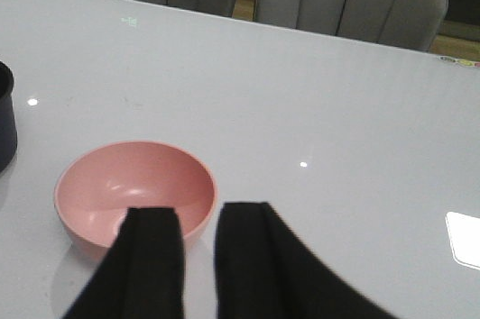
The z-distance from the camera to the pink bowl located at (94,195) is 40.1 centimetres.
